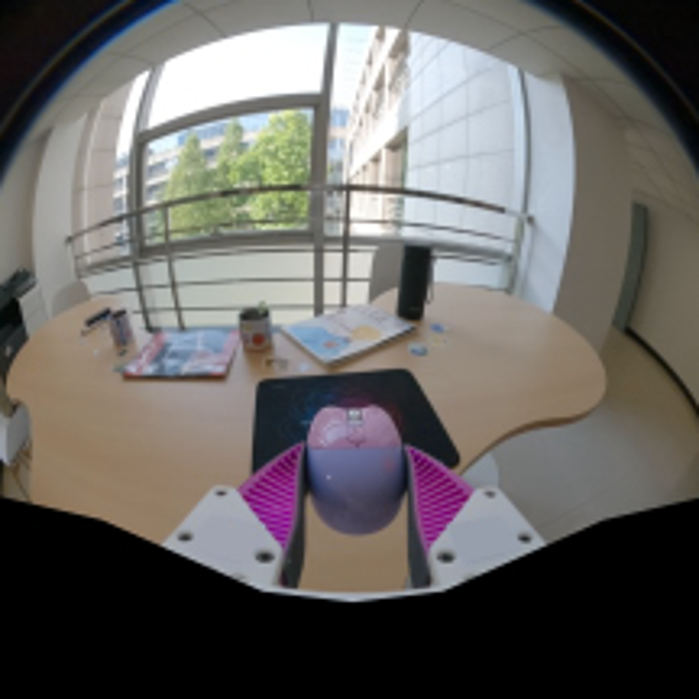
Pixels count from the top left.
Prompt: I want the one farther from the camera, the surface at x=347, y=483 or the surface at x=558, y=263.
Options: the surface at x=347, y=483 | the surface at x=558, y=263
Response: the surface at x=558, y=263

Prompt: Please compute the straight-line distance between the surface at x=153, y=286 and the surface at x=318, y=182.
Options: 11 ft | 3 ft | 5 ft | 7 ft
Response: 5 ft

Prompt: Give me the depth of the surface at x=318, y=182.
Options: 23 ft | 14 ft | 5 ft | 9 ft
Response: 5 ft

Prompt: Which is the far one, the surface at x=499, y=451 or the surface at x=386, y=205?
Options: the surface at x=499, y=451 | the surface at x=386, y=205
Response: the surface at x=386, y=205

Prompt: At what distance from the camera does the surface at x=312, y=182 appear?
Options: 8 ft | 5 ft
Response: 5 ft

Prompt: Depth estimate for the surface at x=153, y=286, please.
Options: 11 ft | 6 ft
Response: 6 ft

